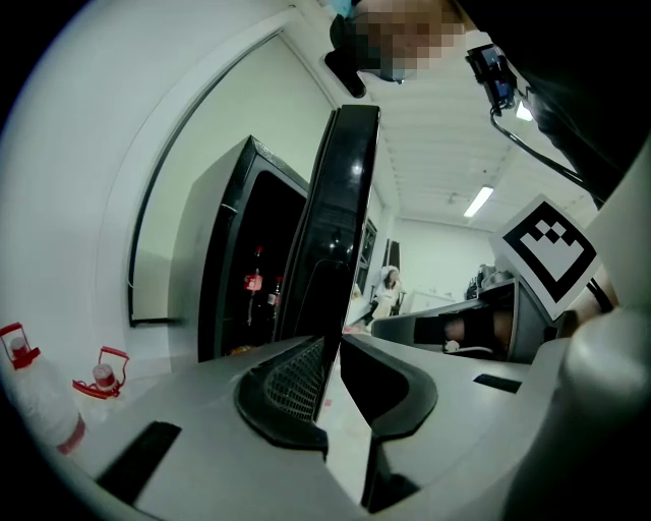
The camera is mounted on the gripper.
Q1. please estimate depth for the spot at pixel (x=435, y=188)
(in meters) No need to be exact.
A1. Roughly 2.74 m

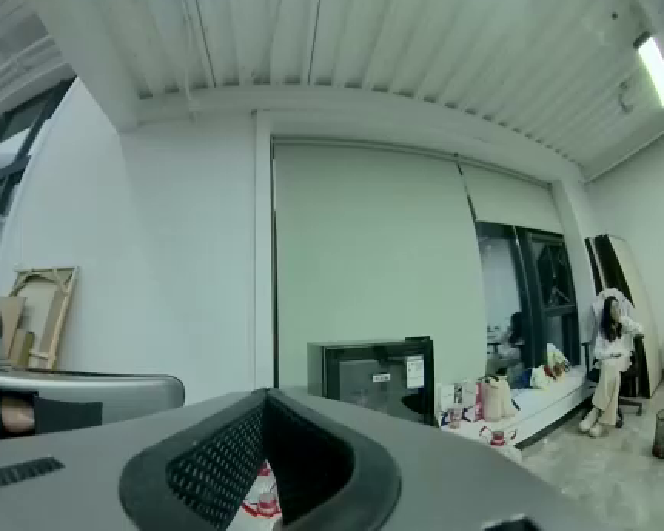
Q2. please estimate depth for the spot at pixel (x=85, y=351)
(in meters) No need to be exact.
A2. Roughly 0.87 m

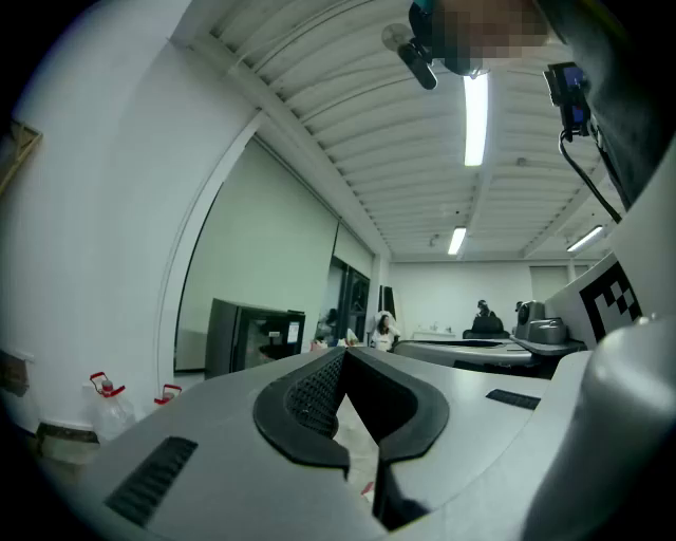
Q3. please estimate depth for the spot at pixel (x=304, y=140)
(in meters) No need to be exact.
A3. Roughly 1.53 m

